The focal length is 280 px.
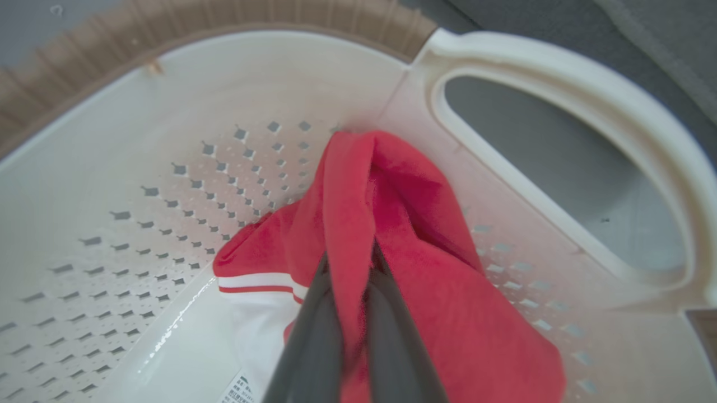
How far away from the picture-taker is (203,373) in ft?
0.589

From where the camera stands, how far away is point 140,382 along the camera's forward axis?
169 millimetres

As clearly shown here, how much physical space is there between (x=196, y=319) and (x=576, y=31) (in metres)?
0.305

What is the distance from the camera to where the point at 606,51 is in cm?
15.0

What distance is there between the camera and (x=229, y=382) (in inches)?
7.12

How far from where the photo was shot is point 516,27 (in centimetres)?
17.1

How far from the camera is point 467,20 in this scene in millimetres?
194

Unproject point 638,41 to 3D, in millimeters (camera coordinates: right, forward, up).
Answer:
(154, 136, 83)

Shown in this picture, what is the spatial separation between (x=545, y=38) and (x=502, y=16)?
0.031 m

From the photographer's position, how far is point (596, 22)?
142 millimetres

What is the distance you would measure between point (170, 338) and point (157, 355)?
0.042ft

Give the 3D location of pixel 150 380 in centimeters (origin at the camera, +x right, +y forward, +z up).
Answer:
(-13.8, 17.1, -12.6)

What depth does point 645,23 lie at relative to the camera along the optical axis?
0.423 ft

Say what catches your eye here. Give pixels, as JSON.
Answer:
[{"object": "handle", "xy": [560, 84]}]
